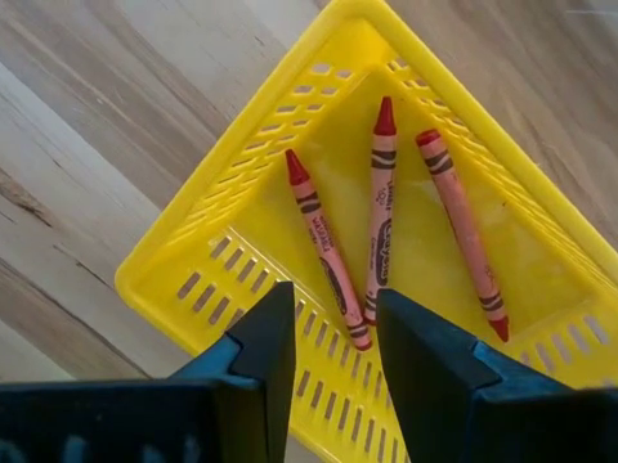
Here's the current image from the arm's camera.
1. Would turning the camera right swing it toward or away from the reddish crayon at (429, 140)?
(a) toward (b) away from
(a)
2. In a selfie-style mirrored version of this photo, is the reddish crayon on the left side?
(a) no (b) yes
(b)
